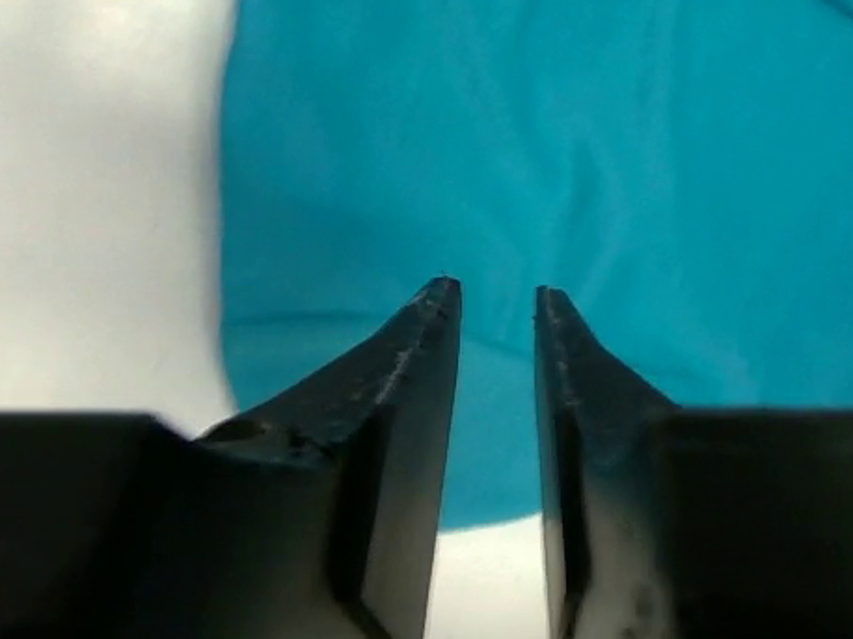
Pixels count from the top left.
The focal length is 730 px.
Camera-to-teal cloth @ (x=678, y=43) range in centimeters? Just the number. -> 31.3
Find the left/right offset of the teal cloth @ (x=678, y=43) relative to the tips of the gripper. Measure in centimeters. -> right: 7.1
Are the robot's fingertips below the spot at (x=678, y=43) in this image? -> yes
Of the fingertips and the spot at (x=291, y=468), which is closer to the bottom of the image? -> the spot at (x=291, y=468)
